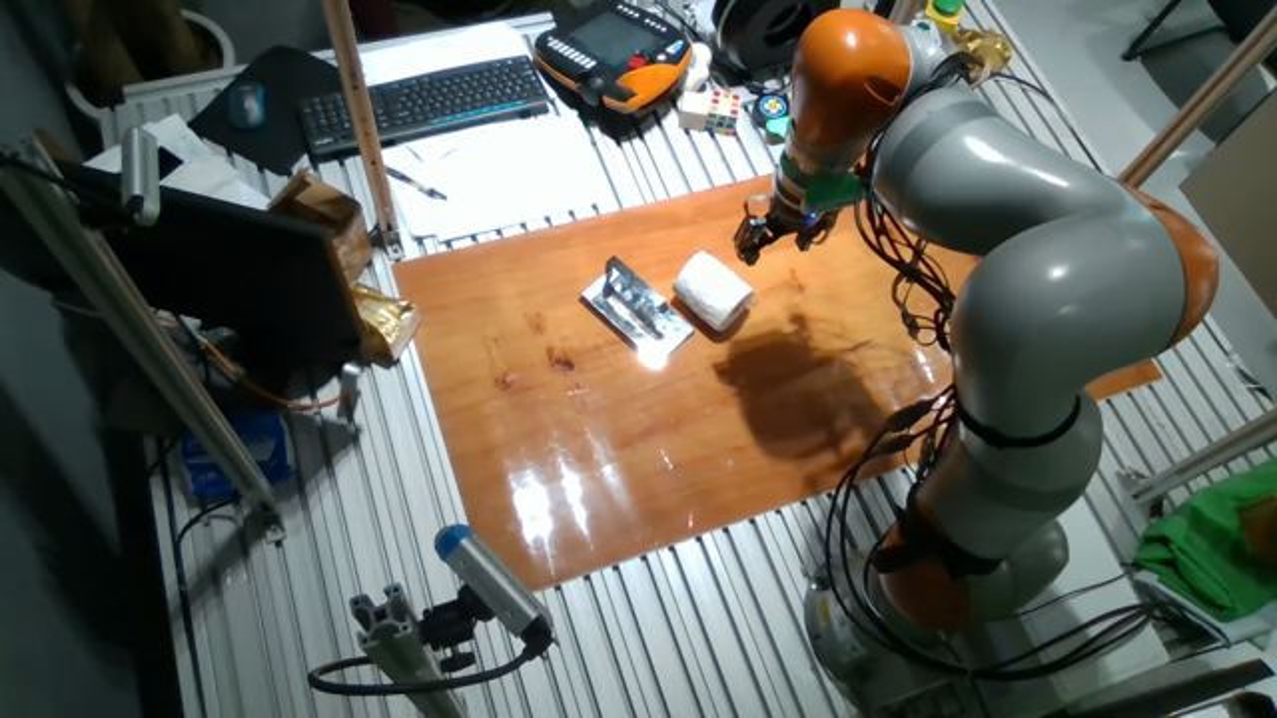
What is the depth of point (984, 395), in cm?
77.2
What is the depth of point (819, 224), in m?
1.31
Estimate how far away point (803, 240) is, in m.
1.35
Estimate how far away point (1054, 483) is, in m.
0.83
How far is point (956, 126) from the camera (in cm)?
84.0
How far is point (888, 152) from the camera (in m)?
0.88
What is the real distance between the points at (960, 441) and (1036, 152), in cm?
27.9
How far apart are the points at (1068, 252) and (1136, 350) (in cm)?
9.6
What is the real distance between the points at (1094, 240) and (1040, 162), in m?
0.12
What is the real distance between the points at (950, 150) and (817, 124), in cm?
22.4
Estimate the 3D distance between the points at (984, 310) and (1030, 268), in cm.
4.7
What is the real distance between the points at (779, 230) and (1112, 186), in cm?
52.3
